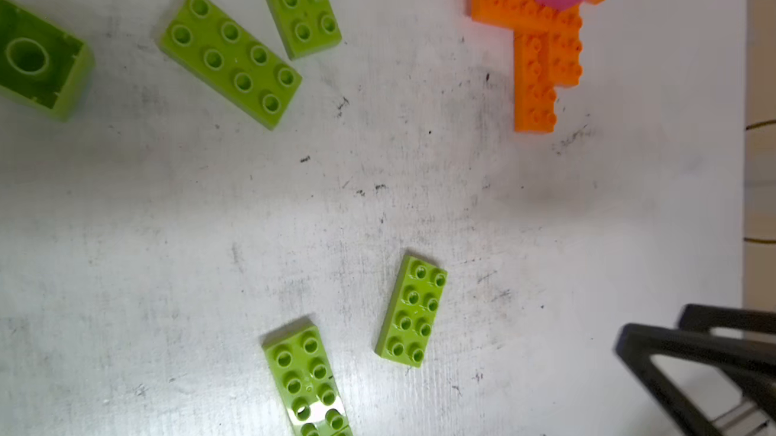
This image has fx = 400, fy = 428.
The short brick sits twenty-five centimetres from the camera.
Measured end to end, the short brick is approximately six centimetres.
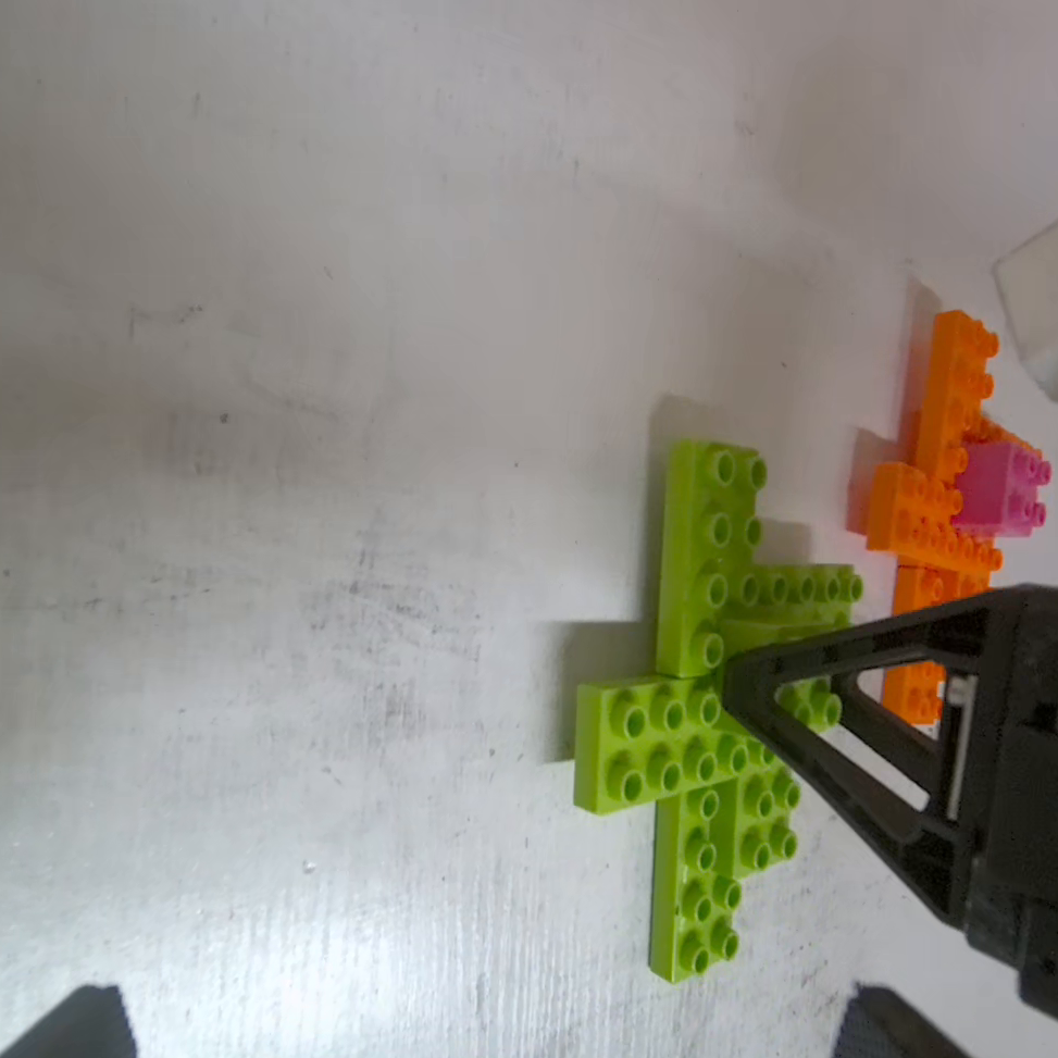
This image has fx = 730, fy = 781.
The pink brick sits twenty-nine centimetres from the camera.
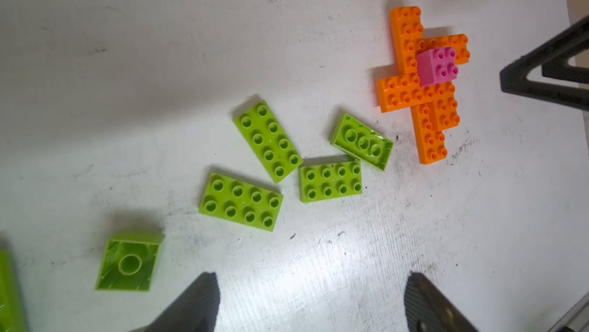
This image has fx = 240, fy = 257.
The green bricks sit twenty centimetres from the camera.
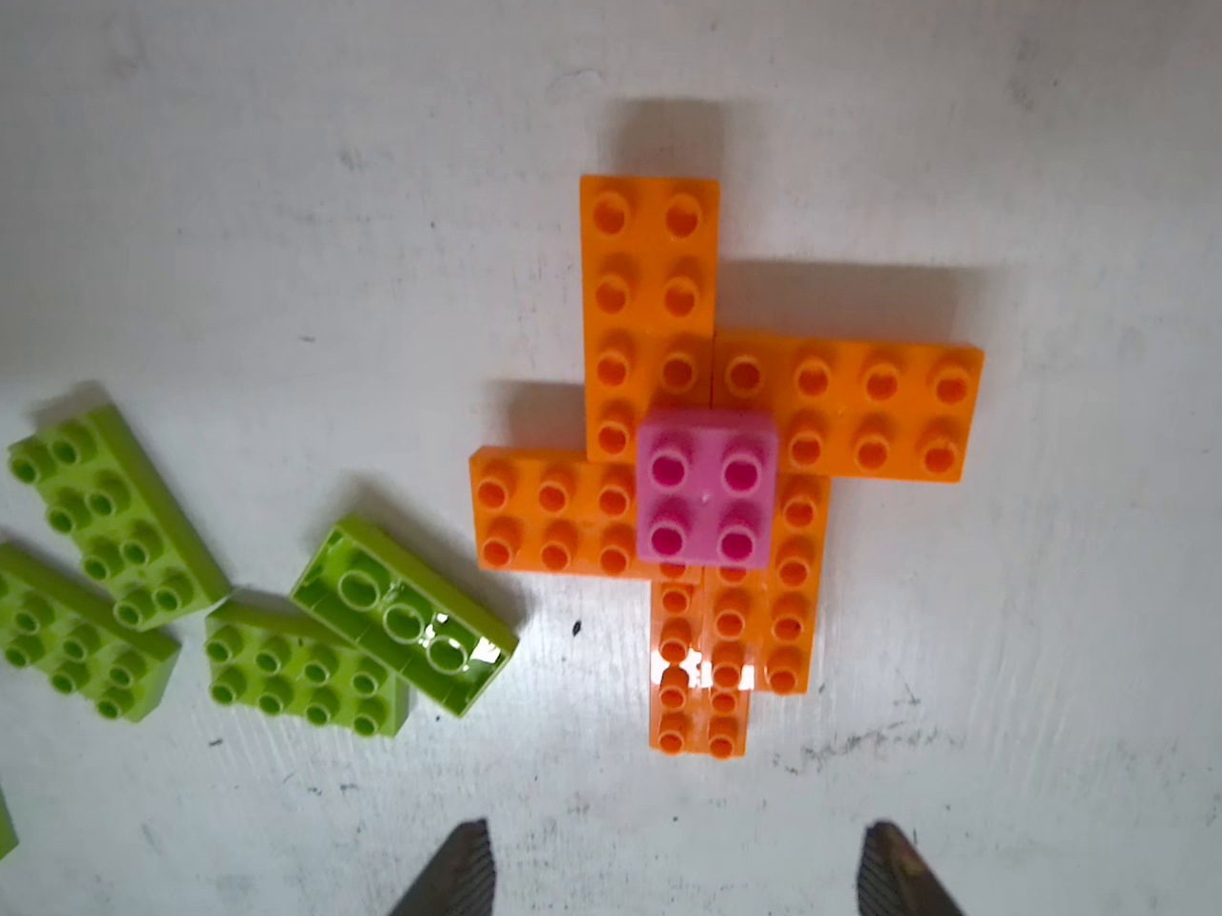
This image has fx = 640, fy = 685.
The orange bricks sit fifteen centimetres from the camera.
